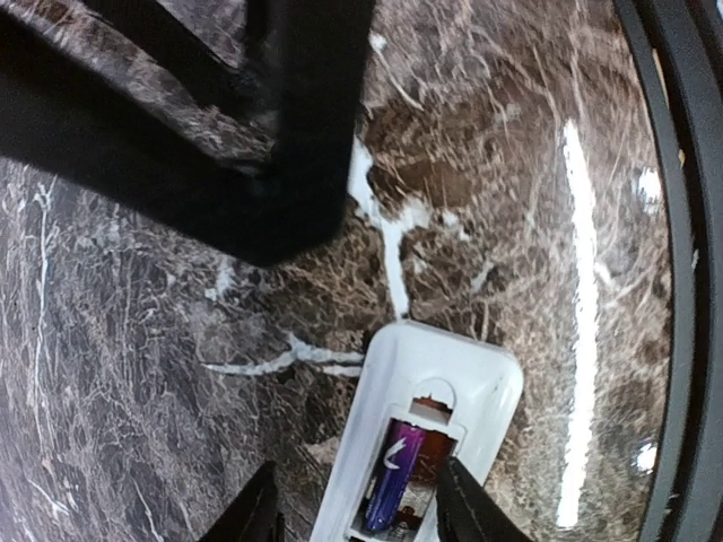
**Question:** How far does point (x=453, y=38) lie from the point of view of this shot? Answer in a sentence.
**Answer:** The distance from the camera to point (x=453, y=38) is 12.6 centimeters.

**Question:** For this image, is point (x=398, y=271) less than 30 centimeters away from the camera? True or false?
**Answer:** True.

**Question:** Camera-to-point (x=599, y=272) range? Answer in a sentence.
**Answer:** Along the camera's viewing axis, point (x=599, y=272) is 11.0 centimeters out.

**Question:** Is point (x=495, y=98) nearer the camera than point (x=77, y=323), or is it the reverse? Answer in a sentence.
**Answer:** Comparing point (x=495, y=98) and point (x=77, y=323), the smaller distance from the camera belongs to point (x=495, y=98).

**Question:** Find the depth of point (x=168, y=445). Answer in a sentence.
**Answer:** The estimated depth of point (x=168, y=445) from the camera is 16.1 centimeters.

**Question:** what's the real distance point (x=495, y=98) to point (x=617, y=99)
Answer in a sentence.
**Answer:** The 3D distance between point (x=495, y=98) and point (x=617, y=99) comes to 4.7 centimeters.

